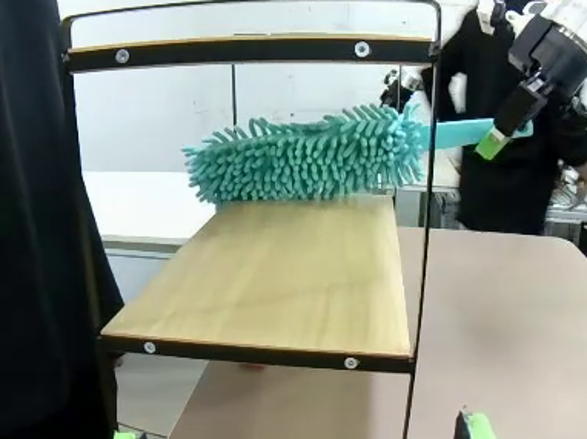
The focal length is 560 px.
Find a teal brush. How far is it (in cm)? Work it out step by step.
Location: (366, 149)
Edge pixels: (190, 171), (428, 142)
Size in the image = √((428 - 190)² + (171 - 142)²) = 240 px
Actual size ≈ 29.3 cm
Distance from the camera = focal length × actual size / size in the image = 560 × 29.3 / 240 = 68.4 cm
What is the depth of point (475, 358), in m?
0.62
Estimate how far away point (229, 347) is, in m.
0.34
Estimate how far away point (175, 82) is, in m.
3.26
